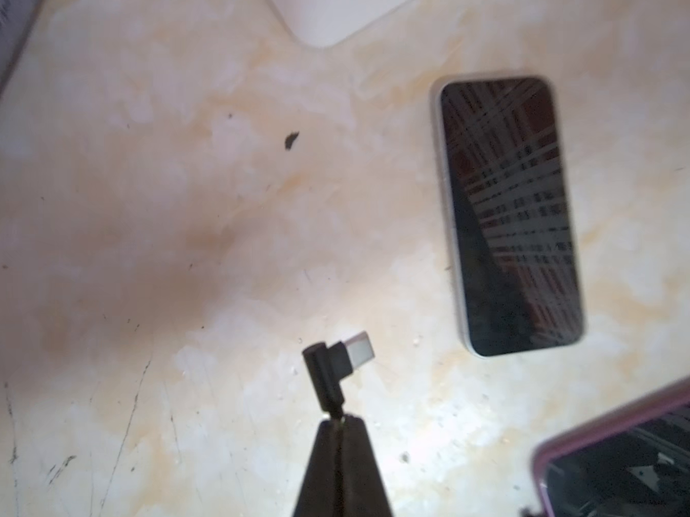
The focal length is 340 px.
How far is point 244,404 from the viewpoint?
7.27 inches

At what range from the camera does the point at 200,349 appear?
7.22 inches

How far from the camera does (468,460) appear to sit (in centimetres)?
19.7

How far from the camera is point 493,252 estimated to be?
0.197 m

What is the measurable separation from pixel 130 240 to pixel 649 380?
30.6cm

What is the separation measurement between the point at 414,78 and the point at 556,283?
0.458ft

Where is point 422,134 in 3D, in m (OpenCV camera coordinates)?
(0.046, -0.069, 0.204)

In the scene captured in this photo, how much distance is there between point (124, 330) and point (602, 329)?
26.9 cm

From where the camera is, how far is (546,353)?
0.673 ft

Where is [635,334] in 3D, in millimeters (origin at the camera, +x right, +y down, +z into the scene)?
(174, 42, 212)

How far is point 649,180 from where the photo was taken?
0.219m

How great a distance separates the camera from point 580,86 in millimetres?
218

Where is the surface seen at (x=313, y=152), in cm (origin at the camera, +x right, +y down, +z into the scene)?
(-1.8, -5.7, 19.6)

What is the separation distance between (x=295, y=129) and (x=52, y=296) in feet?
0.499

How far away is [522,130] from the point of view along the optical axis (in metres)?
0.202

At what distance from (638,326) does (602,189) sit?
0.080 metres

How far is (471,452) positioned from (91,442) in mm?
199

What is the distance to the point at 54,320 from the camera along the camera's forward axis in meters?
0.176
